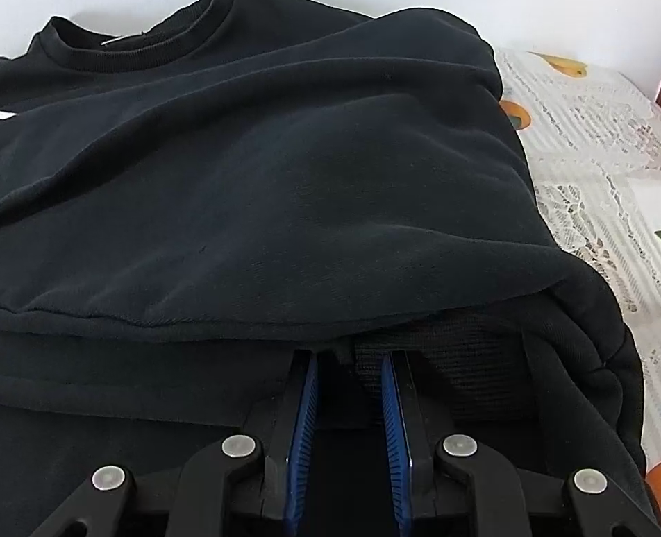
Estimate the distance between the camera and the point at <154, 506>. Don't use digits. Six centimetres
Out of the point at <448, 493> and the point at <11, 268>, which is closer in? The point at <448, 493>
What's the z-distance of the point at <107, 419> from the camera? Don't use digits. Twelve centimetres
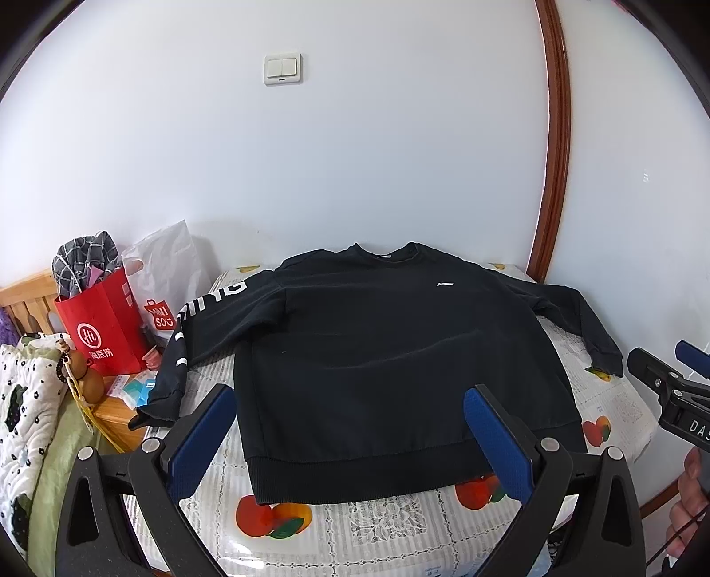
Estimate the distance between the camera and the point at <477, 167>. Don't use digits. Sixty-five centimetres
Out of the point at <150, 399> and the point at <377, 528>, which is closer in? The point at <377, 528>
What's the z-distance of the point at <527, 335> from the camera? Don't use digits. Forty-six centimetres
